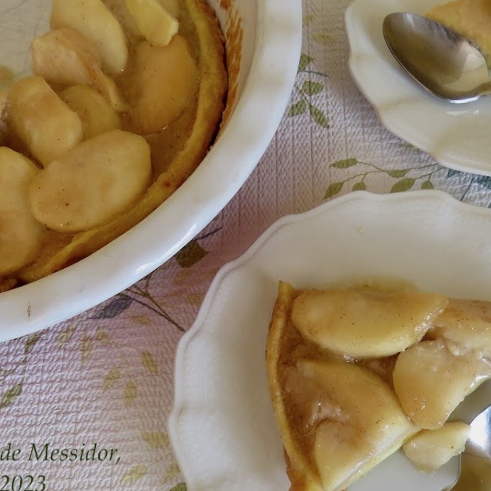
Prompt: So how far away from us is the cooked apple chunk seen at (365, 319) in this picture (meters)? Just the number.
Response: 0.282

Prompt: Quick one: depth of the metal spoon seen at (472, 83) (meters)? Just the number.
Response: 0.358

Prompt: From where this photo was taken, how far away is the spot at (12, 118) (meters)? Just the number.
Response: 0.301

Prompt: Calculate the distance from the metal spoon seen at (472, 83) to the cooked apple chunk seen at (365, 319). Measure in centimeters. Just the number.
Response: 14.2

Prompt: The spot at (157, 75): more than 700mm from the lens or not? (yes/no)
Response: no

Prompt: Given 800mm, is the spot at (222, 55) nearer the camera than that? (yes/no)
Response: yes

